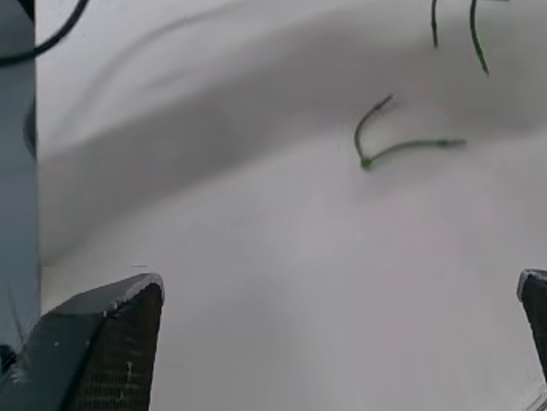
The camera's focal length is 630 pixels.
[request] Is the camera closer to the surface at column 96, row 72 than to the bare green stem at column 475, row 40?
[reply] Nope.
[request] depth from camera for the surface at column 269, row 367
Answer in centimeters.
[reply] Around 25.5 centimeters.
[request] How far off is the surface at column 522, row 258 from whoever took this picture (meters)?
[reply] About 0.254 meters from the camera.
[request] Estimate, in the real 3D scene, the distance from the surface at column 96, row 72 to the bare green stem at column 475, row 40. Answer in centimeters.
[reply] ~23.1 centimeters
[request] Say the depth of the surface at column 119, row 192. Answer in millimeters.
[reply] Roughly 339 millimeters.
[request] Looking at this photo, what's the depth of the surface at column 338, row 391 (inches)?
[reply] The camera is 9.5 inches from the surface at column 338, row 391.
